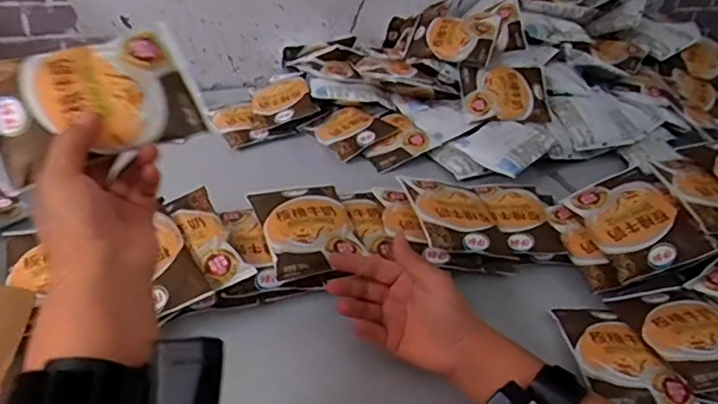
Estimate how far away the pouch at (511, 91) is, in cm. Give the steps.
Opposite edges: (461, 92), (545, 95)
Real span ≈ 12.3 cm
Span in pixels = sqrt((545 - 461)^2 + (95 - 92)^2) = 84 px
Focal length ≈ 590 px
Distance from the camera = focal length * real span / span in pixels = 590 * 12.3 / 84 = 86.4 cm
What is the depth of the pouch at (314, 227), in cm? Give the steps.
Opposite edges: (291, 188), (325, 273)
Real span ≈ 9.5 cm
Span in pixels = sqrt((325 - 291)^2 + (273 - 188)^2) = 92 px
Distance from the camera = focal length * real span / span in pixels = 590 * 9.5 / 92 = 60.9 cm
